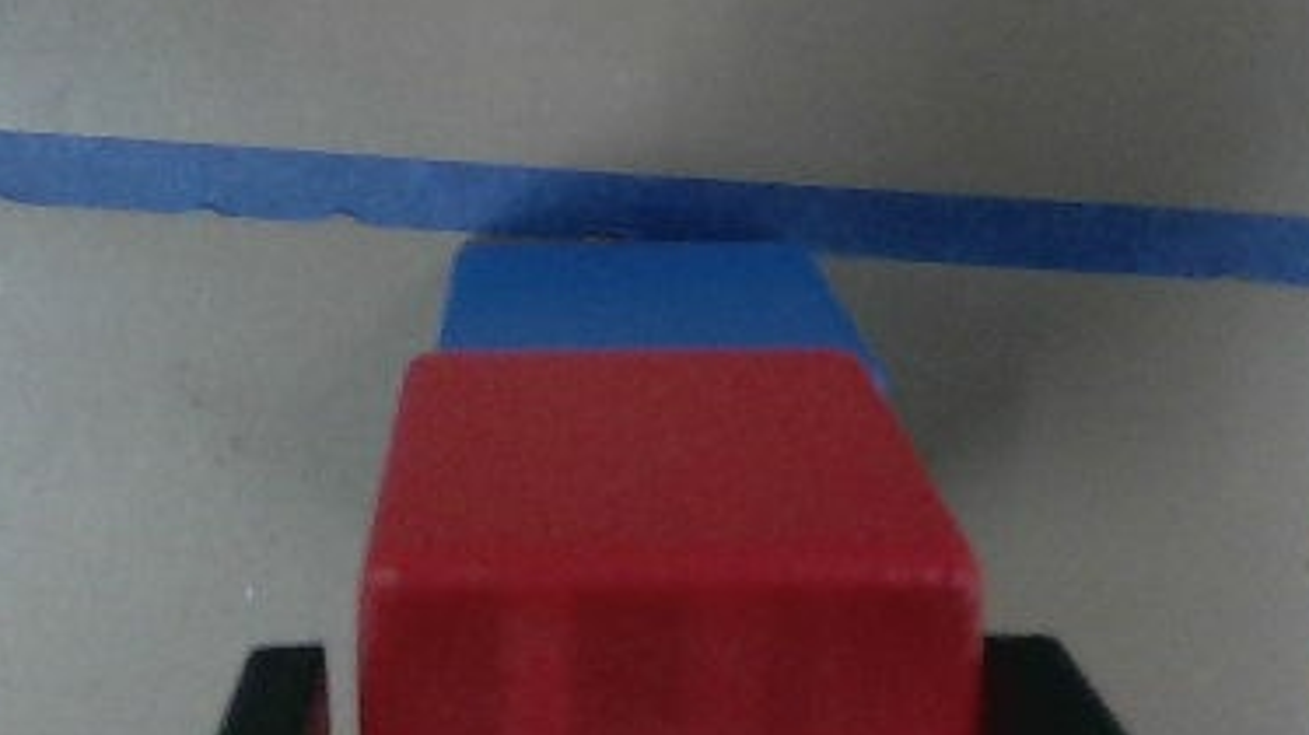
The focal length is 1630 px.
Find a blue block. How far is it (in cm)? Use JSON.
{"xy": [645, 295], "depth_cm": 19.6}
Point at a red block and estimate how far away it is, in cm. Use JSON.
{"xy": [663, 698], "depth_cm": 12.9}
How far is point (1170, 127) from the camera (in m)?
0.219
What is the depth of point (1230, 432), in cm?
22.8
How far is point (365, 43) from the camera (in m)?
0.216
